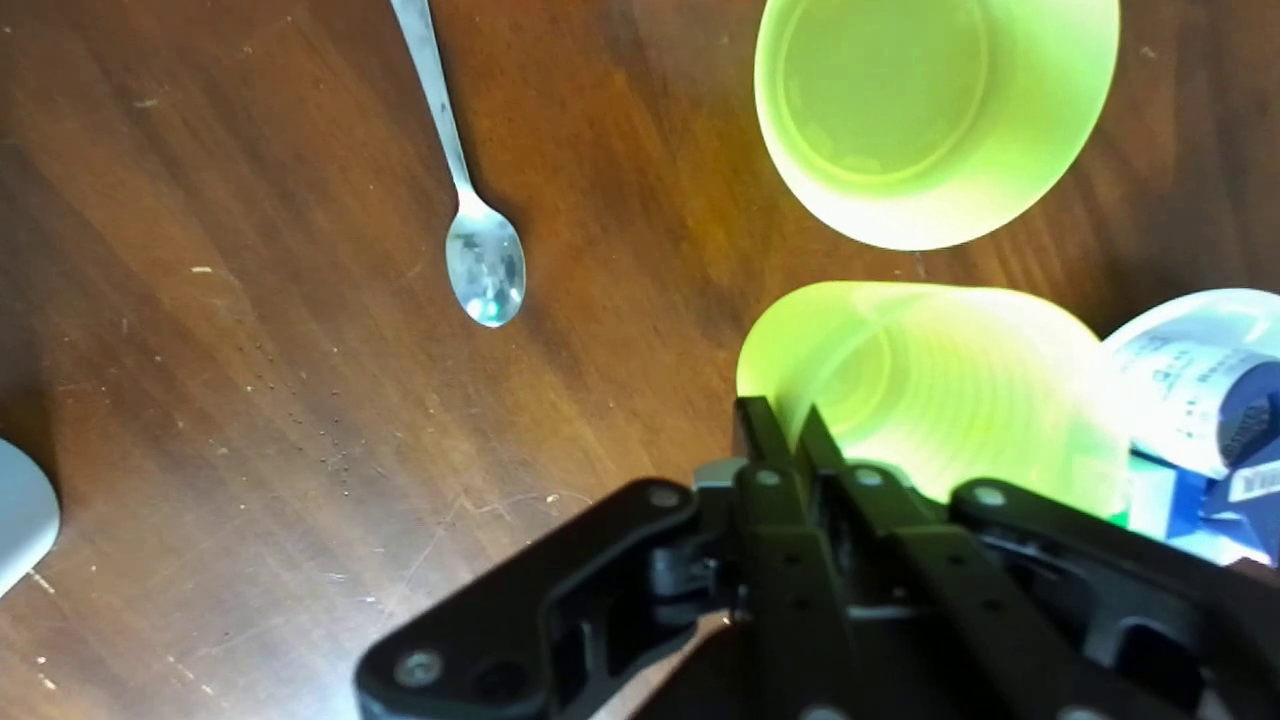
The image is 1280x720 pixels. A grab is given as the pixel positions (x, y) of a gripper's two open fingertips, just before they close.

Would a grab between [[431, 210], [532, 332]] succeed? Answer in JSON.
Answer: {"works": true}

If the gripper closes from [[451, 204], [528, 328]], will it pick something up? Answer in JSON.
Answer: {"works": true}

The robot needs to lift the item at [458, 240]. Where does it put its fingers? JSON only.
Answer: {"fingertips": [[397, 291], [580, 248]]}

